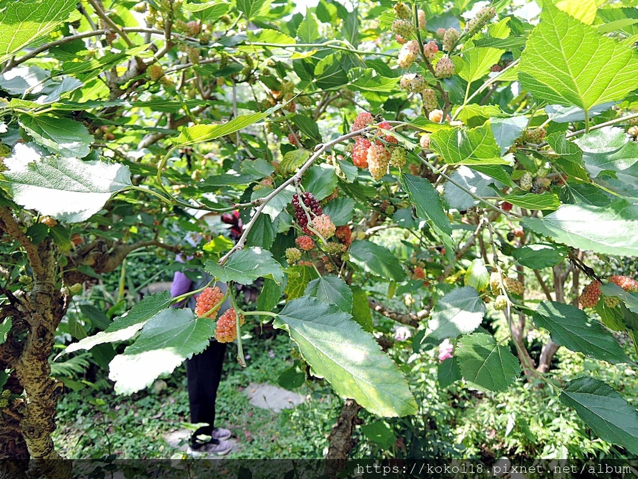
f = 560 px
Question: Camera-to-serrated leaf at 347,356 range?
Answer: around 31.0 centimeters

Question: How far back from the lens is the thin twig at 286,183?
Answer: around 36.2 centimeters

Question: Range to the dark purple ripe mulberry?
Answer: around 39.3 centimeters

